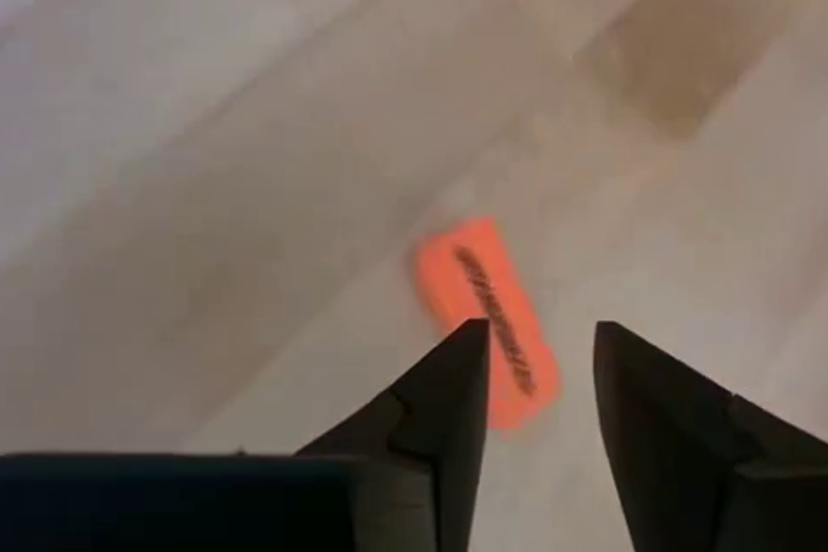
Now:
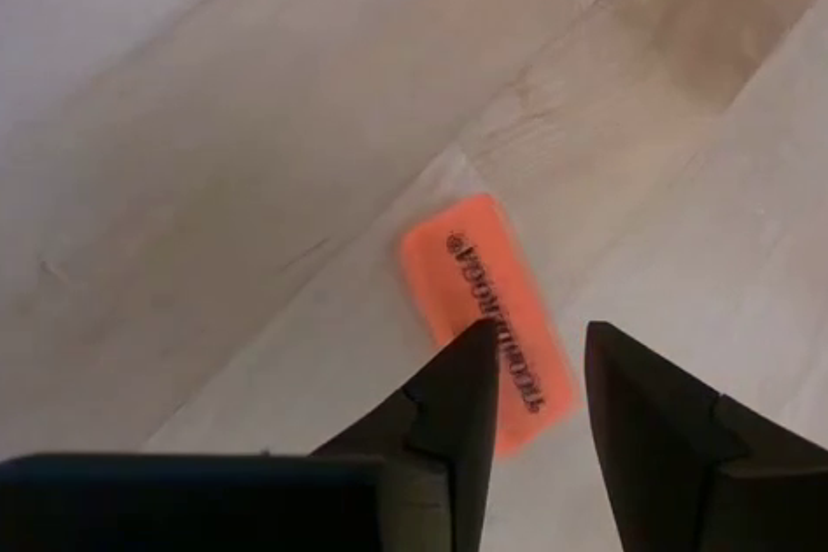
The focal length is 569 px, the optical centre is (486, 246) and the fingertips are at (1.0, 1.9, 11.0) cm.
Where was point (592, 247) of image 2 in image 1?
[577, 258]
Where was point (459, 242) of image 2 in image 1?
[465, 255]
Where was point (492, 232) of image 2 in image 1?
[492, 247]
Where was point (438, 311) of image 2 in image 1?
[447, 311]
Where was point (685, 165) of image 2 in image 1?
[654, 191]
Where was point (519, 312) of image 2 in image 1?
[514, 312]
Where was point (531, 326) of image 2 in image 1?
[525, 323]
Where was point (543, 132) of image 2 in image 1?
[533, 167]
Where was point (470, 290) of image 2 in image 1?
[473, 294]
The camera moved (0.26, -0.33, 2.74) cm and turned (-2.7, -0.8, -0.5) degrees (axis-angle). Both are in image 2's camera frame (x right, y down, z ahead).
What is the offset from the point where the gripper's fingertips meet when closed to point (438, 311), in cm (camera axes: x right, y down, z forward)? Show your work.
Match in image 1: (447, 311)
Lens distortion: small
Without the rotation = (447, 311) rotated by (2.7, 0.8, 0.5) degrees = (455, 284)
Parallax in y = 284 - 311 = -27 px
Pixels from centre = 284 - 246 = 38 px
Depth = (focal length * move down - pixels from centre * move ahead) / parallax = (569 * (-0.33) - 38 * 2.74) / (-27) = (-187.77 - 104.12) / (-27) = -291.89 / (-27) = 10.8 cm
Right of the camera = (x - centre x) * depth / focal length = (438 - 486) * 10.8 / 569 = -0.9 cm
Down from the camera = (y - centre y) * depth / focal length = (311 - 246) * 10.8 / 569 = 1.2 cm
From the fingertips = (right, down, depth) - fingertips = (-0.9, 1.2, 10.8) - (1.0, 1.9, 11.0) = (-1.9, -0.7, -0.2) cm
If I closed now, would that point be between the fingertips? yes
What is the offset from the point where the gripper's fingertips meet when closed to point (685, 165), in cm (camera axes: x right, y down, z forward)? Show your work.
Match in image 1: (654, 191)
Lens distortion: small
Without the rotation = (654, 191) rotated by (2.7, 0.8, 0.5) degrees = (664, 165)
Parallax in x = 664 - 685 = -21 px
Pixels from centre = 664 - 486 = 178 px
Depth = (focal length * move right - pixels from centre * move ahead) / parallax = (569 * 0.26 - 178 * 2.74) / (-21) = (147.94 - 487.72) / (-21) = -339.78 / (-21) = 16.2 cm
Right of the camera = (x - centre x) * depth / focal length = (685 - 486) * 16.2 / 569 = 5.7 cm
Down from the camera = (y - centre y) * depth / focal length = (165 - 246) * 16.2 / 569 = -2.3 cm
From the fingertips = (right, down, depth) - fingertips = (5.7, -2.3, 16.2) - (1.0, 1.9, 11.0) = (4.7, -4.2, 5.2) cm
If I closed now, would that point be between the fingertips? no
